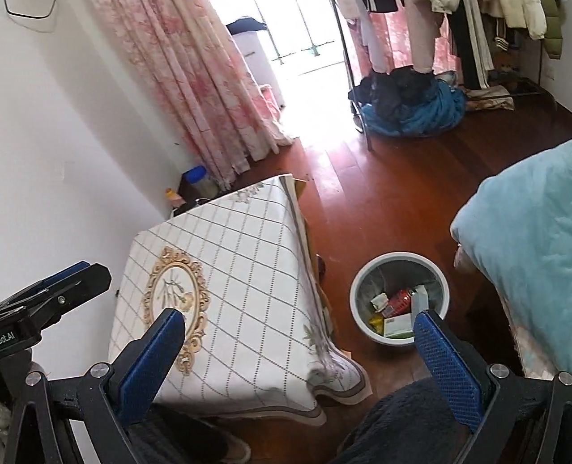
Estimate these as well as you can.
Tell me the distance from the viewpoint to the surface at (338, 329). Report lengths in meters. Around 0.87 meters
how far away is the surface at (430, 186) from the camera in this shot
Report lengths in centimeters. Around 108 centimeters
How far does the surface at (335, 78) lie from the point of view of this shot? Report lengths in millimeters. Around 2154 millimeters
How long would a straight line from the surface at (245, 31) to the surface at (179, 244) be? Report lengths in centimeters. Around 163 centimeters
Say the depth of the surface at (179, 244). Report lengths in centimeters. Around 74 centimeters
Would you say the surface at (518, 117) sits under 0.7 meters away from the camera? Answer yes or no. No
